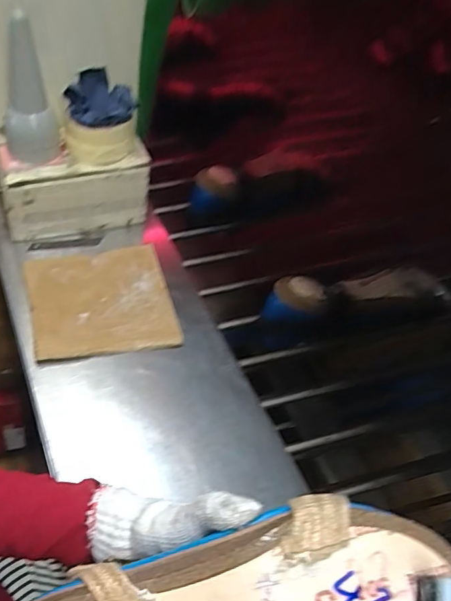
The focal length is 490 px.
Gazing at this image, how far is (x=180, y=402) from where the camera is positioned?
1.709 feet

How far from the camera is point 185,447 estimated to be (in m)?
0.482

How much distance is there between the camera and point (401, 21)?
131.9 cm

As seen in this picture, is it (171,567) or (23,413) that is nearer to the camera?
(171,567)

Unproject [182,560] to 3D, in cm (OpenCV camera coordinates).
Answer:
(-2.5, 14.8, 25.0)

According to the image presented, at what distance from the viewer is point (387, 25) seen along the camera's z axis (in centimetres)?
134.5

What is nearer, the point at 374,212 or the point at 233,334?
the point at 233,334

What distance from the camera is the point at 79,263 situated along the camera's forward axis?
640 mm

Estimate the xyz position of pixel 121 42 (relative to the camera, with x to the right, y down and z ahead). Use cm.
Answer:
(-17.2, -36.0, 79.4)

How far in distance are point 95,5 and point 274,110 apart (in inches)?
16.51

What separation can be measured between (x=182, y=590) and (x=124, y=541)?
7.6 centimetres

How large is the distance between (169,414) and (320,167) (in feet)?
1.805

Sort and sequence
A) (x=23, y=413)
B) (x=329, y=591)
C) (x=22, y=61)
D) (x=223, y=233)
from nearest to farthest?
(x=329, y=591) < (x=22, y=61) < (x=223, y=233) < (x=23, y=413)

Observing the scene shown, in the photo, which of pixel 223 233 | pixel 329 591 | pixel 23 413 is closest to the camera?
pixel 329 591

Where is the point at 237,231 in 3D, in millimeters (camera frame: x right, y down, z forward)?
(1, -93, 852)

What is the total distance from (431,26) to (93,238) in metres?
0.941

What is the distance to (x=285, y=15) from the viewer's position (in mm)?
1300

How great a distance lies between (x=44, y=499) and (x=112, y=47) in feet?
2.282

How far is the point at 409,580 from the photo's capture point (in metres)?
0.268

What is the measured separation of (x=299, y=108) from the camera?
1184 millimetres

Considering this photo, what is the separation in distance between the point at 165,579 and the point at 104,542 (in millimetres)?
81

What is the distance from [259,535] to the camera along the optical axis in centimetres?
25.1
